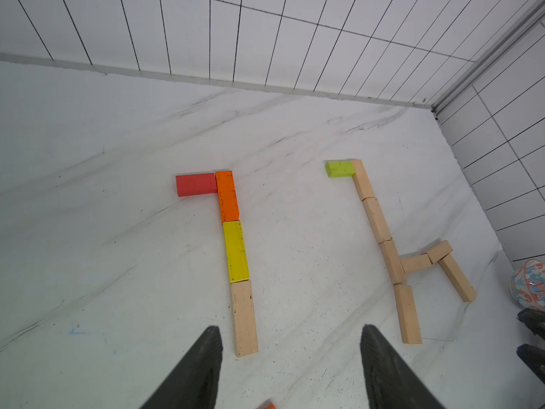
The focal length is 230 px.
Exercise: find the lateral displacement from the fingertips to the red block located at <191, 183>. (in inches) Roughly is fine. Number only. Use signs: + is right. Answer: -6
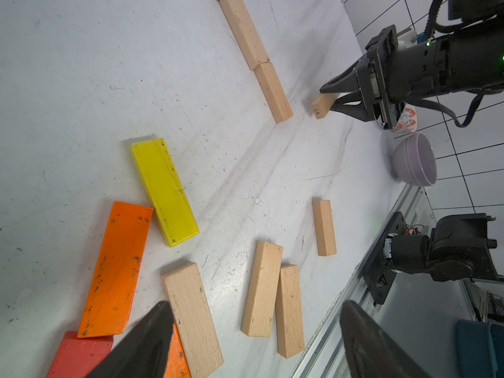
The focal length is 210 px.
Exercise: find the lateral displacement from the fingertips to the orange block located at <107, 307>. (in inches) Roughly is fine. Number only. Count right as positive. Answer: -4
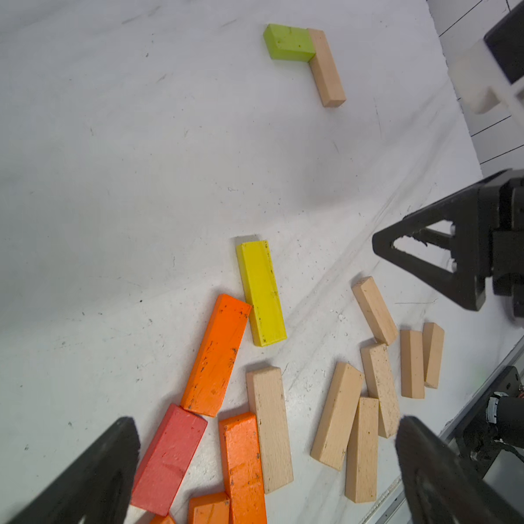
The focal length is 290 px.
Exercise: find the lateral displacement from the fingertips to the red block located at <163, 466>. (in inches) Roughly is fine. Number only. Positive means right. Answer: -3
